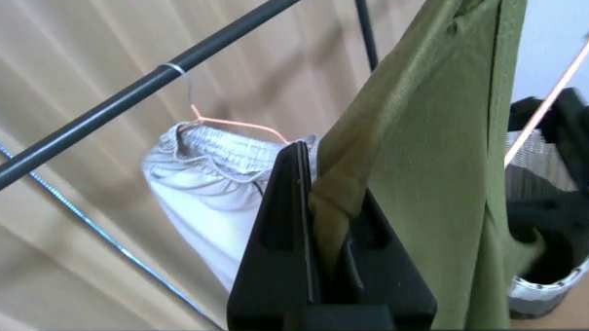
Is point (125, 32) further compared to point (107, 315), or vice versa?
point (107, 315)

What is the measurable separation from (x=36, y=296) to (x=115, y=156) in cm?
33.2

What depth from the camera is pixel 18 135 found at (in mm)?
489

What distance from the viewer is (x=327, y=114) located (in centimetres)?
87.9

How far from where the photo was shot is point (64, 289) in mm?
647

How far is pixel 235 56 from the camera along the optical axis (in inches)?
25.93

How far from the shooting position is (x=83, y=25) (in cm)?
48.8

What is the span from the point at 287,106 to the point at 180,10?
32.2 cm

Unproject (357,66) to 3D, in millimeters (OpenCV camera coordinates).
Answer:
(171, -270, 870)

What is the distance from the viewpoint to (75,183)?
1.826 feet

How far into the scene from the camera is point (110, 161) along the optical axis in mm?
588

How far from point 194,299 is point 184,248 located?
0.171 meters

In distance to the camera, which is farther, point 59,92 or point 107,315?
point 107,315

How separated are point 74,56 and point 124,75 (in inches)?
2.98

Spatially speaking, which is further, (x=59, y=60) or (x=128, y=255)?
(x=128, y=255)

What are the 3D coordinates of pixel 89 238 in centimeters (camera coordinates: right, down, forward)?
(-40.3, 14.3, 60.6)

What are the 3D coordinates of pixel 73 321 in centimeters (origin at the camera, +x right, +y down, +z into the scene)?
(-48.9, 34.6, 67.9)

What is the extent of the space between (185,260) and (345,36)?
2.266 feet

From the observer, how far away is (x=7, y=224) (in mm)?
532

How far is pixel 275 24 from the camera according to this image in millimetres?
683

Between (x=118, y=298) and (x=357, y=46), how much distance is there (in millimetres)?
863
